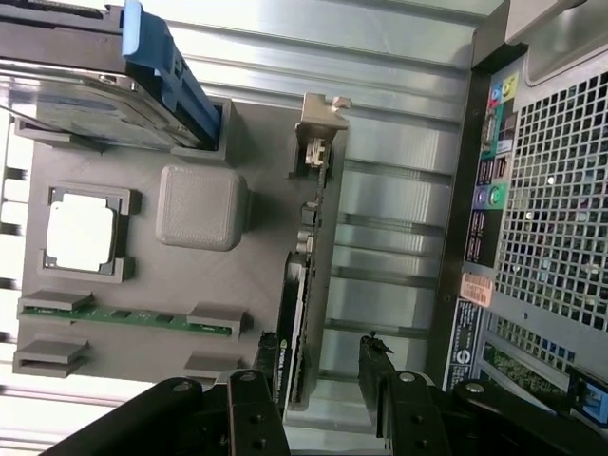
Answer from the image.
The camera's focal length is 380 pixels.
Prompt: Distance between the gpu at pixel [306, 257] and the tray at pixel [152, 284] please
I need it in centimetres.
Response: 13.1 cm.

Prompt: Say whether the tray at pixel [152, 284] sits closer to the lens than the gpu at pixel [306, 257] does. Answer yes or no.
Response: No.

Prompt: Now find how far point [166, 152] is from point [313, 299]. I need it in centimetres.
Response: 14.8 cm.

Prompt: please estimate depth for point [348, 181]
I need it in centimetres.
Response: 28.0 cm.

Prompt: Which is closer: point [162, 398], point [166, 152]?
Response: Point [162, 398].

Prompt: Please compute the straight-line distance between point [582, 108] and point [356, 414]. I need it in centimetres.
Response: 24.7 cm.

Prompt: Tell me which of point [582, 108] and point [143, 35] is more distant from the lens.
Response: Point [582, 108].

